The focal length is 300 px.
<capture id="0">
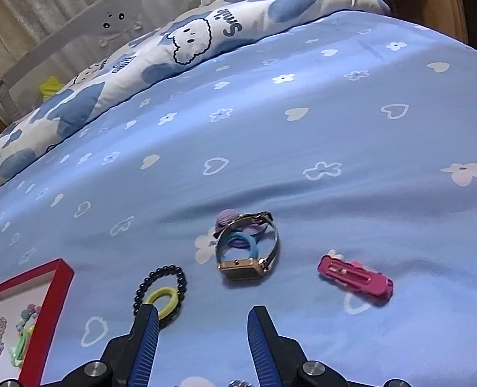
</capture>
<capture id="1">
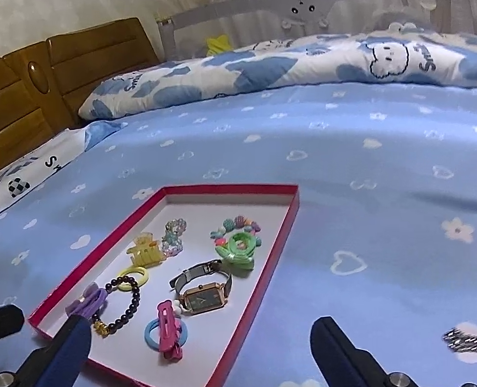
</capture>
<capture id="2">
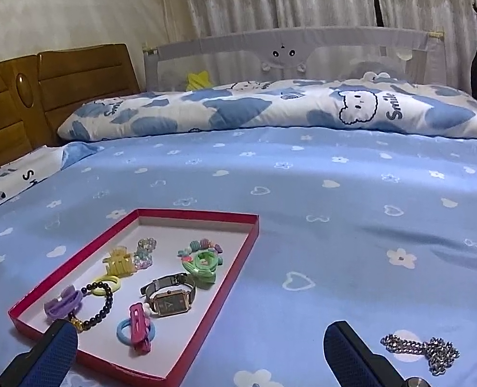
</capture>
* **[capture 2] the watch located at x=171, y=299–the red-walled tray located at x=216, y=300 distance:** 2 inches
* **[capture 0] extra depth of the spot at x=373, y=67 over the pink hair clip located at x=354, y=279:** 10 inches
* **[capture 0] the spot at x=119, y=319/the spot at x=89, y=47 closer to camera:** the spot at x=119, y=319
